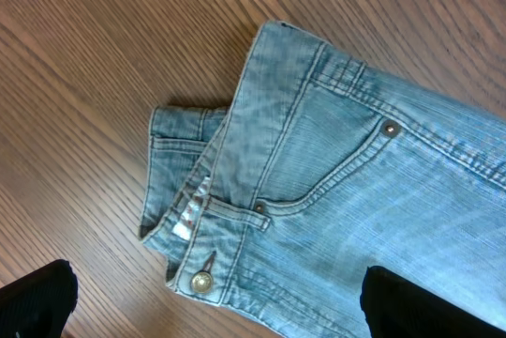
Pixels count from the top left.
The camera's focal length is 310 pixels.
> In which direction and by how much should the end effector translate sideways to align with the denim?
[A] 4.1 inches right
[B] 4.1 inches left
A
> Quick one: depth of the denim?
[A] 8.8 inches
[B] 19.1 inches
A
